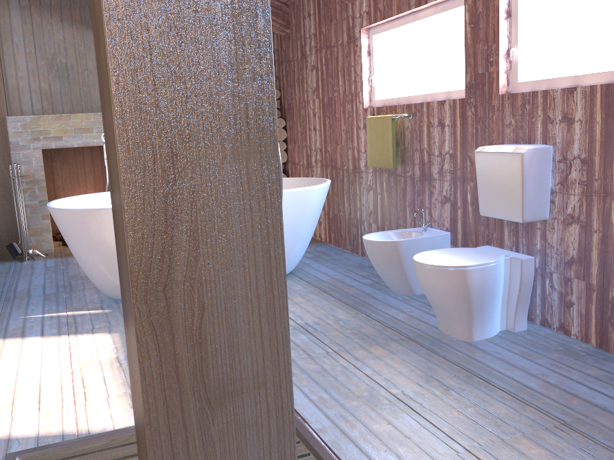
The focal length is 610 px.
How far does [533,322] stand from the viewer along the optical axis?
3174 mm

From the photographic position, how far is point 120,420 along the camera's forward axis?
2.32 meters

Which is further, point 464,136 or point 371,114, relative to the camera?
point 371,114

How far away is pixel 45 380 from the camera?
274 cm

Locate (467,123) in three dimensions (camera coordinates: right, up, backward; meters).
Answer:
(0.91, 0.61, -3.49)

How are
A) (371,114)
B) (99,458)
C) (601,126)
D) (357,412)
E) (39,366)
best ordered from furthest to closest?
1. (371,114)
2. (39,366)
3. (601,126)
4. (357,412)
5. (99,458)

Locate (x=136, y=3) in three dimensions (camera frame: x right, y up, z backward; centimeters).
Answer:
(-25, 33, -89)

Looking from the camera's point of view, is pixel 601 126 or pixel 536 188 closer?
pixel 601 126

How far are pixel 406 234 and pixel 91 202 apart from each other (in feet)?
7.59

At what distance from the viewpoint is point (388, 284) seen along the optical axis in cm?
379

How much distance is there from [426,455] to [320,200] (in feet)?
8.23

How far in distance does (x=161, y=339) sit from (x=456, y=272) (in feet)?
6.79

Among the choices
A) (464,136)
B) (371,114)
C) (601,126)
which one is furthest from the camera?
(371,114)

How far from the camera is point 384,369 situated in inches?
106

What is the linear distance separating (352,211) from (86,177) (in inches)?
144

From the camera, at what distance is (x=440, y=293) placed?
9.51 feet

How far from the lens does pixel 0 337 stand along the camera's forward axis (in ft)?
11.0

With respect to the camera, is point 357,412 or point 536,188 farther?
point 536,188

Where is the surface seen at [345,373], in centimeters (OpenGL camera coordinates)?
(17, -62, -265)

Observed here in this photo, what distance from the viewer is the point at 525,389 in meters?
2.42

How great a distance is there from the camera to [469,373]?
8.51 feet

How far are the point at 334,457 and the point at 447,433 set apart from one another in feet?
1.33

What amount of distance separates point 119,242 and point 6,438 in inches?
61.6
